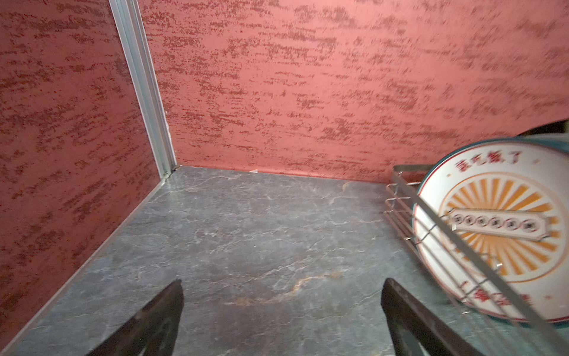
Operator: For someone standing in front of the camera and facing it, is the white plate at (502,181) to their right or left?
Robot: Left
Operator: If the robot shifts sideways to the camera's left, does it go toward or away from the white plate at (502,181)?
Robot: Away from
